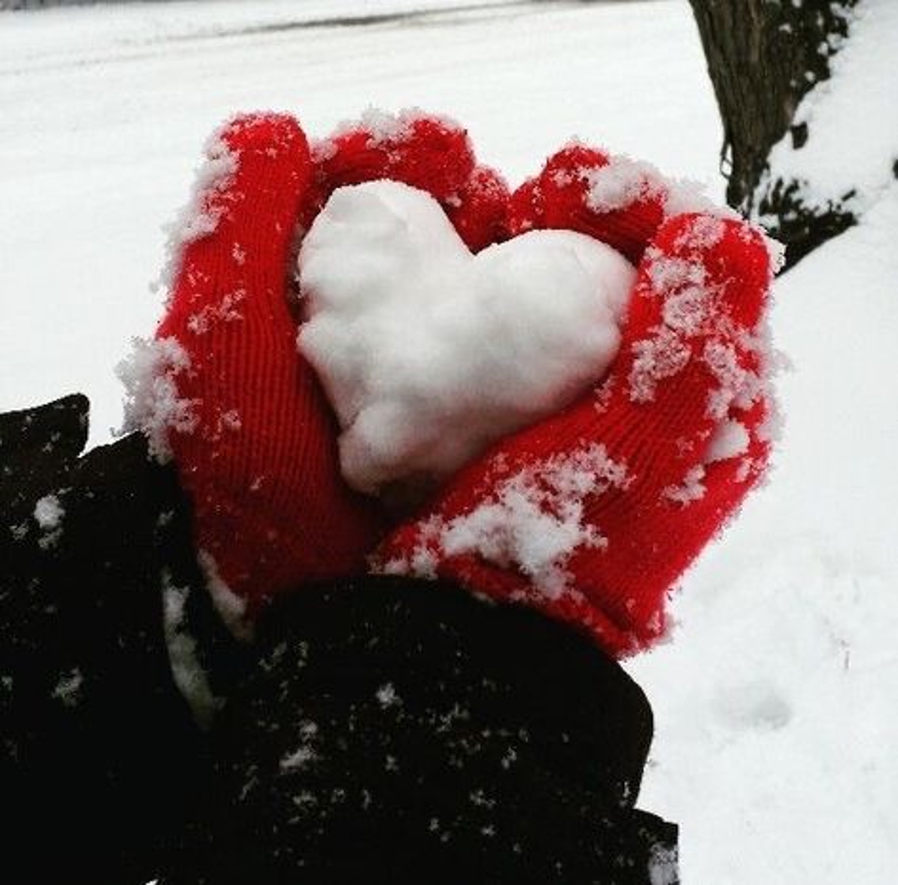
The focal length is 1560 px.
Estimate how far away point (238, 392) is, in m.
0.49
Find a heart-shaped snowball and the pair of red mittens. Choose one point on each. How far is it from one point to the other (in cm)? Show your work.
Heart-shaped snowball: pixel (447, 329), depth: about 49.8 cm
Pair of red mittens: pixel (524, 490), depth: about 47.4 cm
Offset across the image: about 5.6 cm
Depth offset = 49.8 - 47.4 = 2.4 cm
Total distance = sqrt(offset across the image^2 + depth offset^2) = sqrt(5.6^2 + 2.4^2) = 6.1 cm
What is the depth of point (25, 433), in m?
0.57
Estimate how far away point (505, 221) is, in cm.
57.0
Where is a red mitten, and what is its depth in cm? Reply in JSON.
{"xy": [619, 437], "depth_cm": 47.9}
